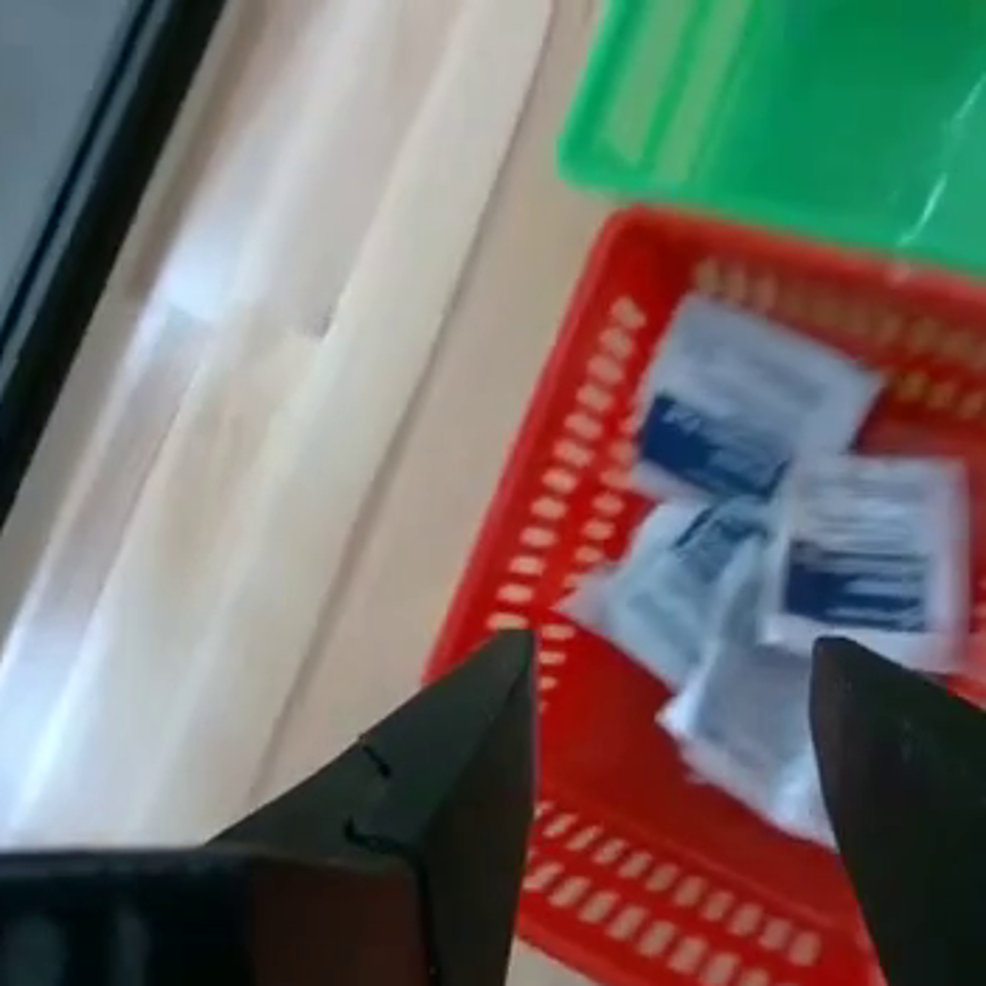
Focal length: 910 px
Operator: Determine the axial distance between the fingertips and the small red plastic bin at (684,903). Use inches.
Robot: 2.7
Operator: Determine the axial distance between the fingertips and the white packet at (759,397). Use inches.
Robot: 4.7
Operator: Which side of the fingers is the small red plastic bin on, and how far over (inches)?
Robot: right by 0.4
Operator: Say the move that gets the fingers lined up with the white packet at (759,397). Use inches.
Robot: right by 1.1, up by 0.3
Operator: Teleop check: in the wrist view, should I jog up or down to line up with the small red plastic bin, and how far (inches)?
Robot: down by 3.9
